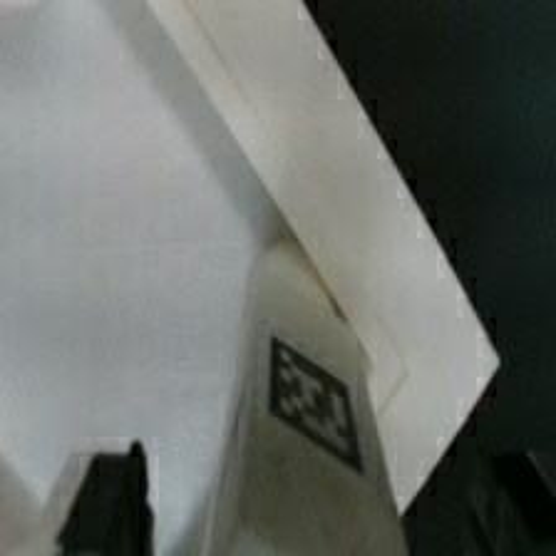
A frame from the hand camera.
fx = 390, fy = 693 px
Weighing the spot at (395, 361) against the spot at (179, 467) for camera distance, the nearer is the spot at (395, 361).
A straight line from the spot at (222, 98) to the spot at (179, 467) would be 9 cm long.
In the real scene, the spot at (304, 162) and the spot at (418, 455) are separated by 7 cm, point to point.
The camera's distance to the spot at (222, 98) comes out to 11 cm.
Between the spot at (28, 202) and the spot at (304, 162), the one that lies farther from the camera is the spot at (28, 202).
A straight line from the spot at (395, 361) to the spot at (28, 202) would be 13 cm long.
